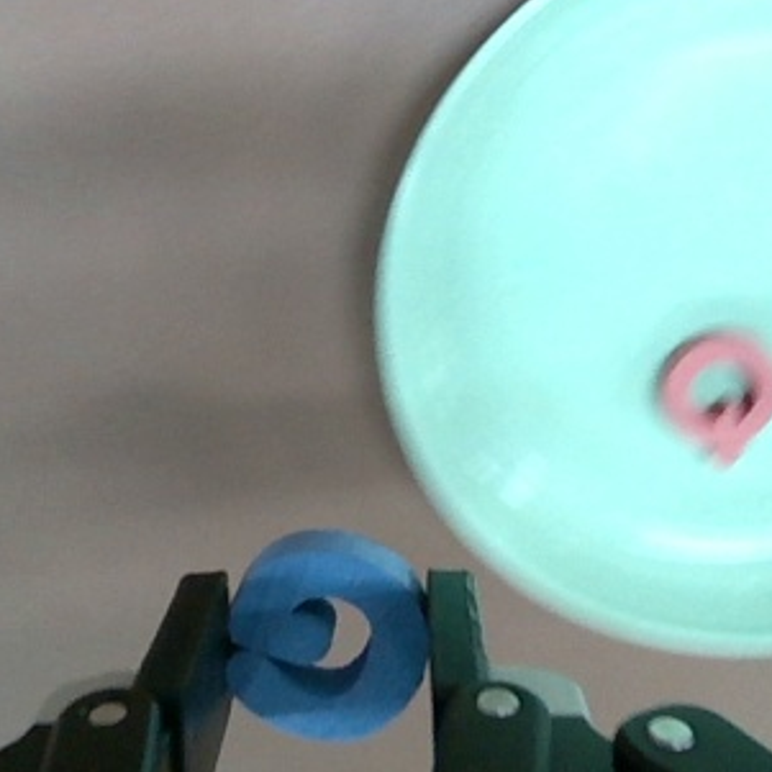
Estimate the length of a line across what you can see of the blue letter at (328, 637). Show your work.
Real size ≈ 3.1 cm
Endpoints: (328, 532), (328, 739)
Size in the image = 739 - 532 = 207 px
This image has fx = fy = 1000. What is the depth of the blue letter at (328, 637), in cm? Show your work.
Depth = focal length · real size / size in the image = 1000 · 3.1 / 207 = 15.0 cm
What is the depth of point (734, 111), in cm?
25.6
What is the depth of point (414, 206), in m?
0.26
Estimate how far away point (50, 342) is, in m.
0.28
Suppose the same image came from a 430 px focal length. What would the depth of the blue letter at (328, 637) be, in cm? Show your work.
Depth = focal length · real size / size in the image = 430 · 3.1 / 207 = 6.4 cm
